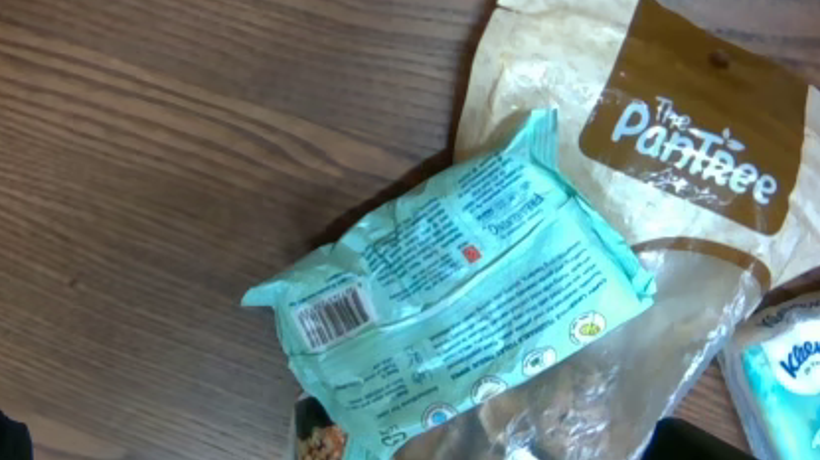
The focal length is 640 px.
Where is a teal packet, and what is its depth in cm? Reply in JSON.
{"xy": [481, 277], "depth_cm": 21.4}
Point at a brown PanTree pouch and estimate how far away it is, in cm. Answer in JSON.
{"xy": [714, 156], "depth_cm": 20.6}
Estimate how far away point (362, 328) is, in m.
0.225
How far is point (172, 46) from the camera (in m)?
0.259
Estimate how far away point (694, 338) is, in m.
0.209
